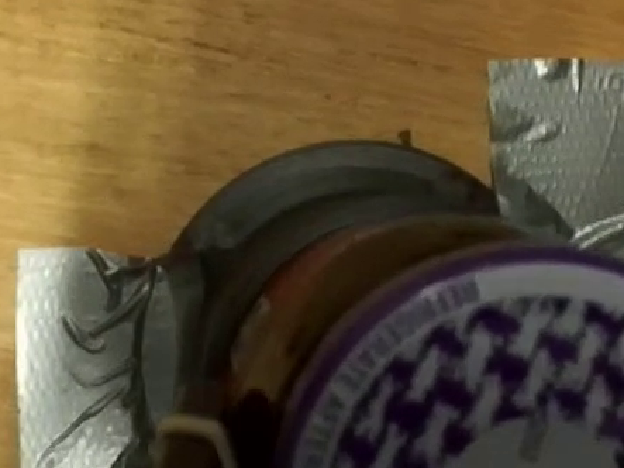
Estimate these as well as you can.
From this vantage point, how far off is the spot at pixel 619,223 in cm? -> 26.4 cm.
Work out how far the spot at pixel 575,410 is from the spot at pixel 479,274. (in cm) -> 2.4 cm.
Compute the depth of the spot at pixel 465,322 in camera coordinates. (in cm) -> 13.6 cm.
